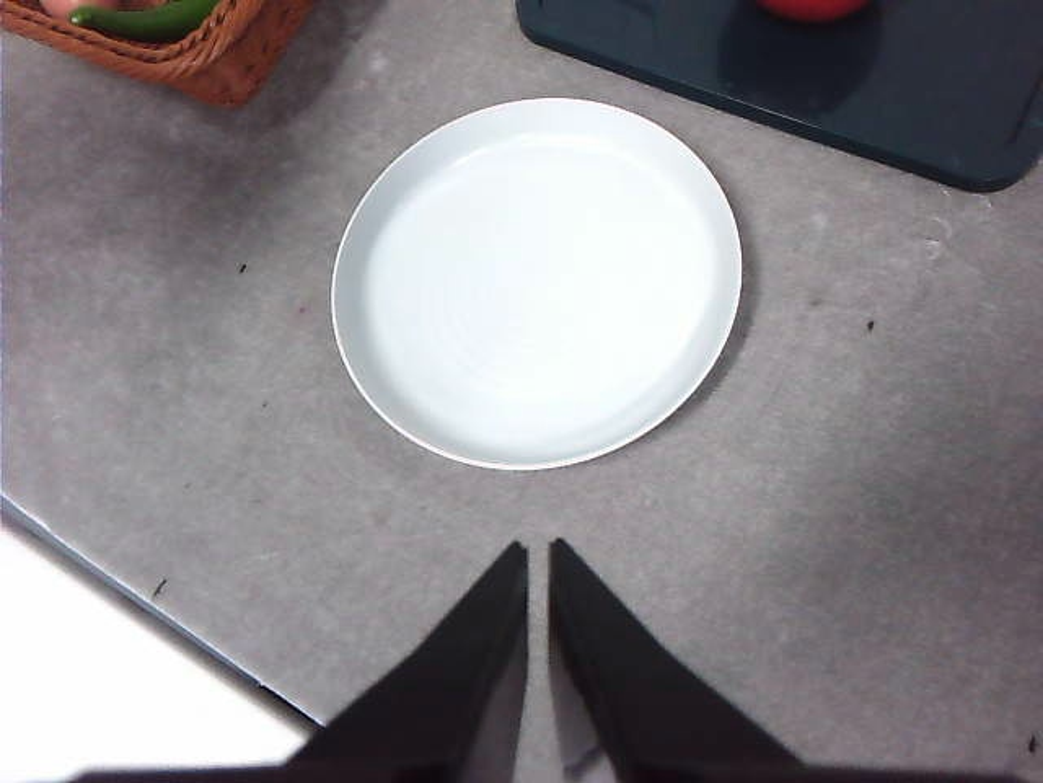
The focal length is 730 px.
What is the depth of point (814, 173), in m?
0.347
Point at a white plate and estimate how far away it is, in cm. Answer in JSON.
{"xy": [538, 273], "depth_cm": 34.8}
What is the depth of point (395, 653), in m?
0.302
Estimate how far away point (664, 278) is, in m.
0.337
